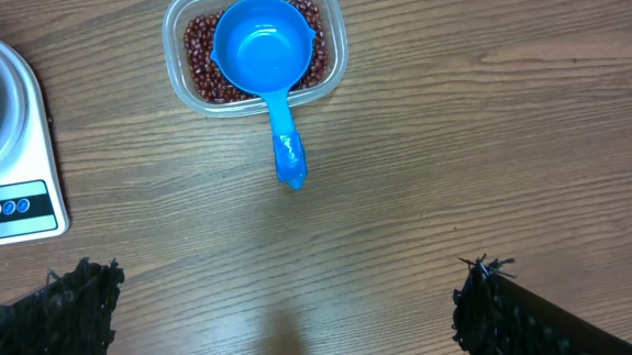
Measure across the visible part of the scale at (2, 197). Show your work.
Physical size ~ 20.4 cm
Edges: (6, 44), (6, 243)
Size in the image = 243 - 44 = 199 px
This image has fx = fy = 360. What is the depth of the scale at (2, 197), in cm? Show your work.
Distance = focal length * physical size / size in the image = 360 * 20.4 / 199 = 36.9 cm
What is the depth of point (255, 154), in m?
0.391
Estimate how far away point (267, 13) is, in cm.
33.3
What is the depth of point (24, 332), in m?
0.064
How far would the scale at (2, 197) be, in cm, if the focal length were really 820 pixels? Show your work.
Distance = focal length * physical size / size in the image = 820 * 20.4 / 199 = 84.1 cm
